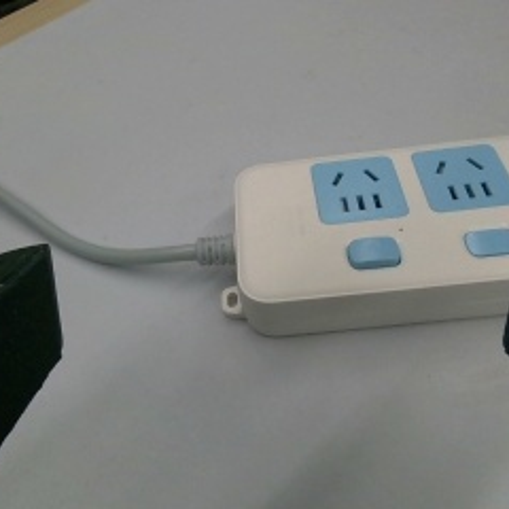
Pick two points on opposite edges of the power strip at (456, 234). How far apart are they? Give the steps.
Actual span ≈ 7.2 cm
Edges: (447, 145), (466, 316)
Apparent span = √((466 − 447)² + (316 − 145)²) = 172 px
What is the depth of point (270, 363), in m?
0.178
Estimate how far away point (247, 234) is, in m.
0.180
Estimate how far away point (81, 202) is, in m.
0.244
